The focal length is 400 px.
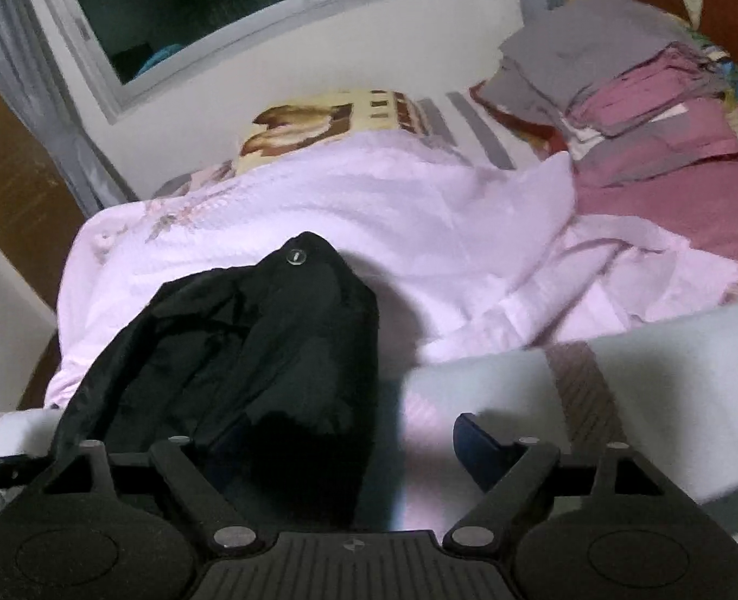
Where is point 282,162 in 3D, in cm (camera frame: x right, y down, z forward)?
(-11.0, -17.8, 49.8)

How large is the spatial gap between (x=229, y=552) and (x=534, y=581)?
0.045 metres

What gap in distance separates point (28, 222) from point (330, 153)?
1.959 metres

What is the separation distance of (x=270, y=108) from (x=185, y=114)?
406 mm

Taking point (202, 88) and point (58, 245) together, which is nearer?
point (202, 88)

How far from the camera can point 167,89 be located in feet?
3.990

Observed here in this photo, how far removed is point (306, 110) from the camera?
1.066 metres

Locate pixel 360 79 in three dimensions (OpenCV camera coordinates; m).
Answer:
(-0.021, -0.744, 1.231)

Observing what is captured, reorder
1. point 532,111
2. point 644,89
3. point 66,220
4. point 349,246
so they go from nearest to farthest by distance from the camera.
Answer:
point 349,246 < point 644,89 < point 532,111 < point 66,220

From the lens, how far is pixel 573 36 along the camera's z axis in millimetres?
770

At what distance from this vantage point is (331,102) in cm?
108.1

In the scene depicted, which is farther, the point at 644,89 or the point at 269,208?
the point at 644,89

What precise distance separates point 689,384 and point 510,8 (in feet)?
4.563

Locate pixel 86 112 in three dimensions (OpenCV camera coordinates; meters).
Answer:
(-1.111, -0.778, 1.211)

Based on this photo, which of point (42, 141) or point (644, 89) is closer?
point (644, 89)

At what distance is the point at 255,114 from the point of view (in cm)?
130.7

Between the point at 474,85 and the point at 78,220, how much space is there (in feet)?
5.693

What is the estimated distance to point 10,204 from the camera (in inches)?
55.67

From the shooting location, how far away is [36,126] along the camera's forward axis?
1.062m

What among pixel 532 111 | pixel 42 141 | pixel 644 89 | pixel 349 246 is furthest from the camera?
pixel 42 141

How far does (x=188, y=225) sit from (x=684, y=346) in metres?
0.480

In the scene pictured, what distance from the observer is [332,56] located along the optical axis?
46.46 inches

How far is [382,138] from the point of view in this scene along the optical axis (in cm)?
49.4
